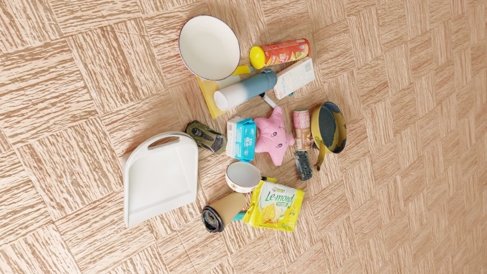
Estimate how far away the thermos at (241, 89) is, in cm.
108.6
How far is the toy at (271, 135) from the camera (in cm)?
117.5
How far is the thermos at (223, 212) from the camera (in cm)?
109.7
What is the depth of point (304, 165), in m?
1.284
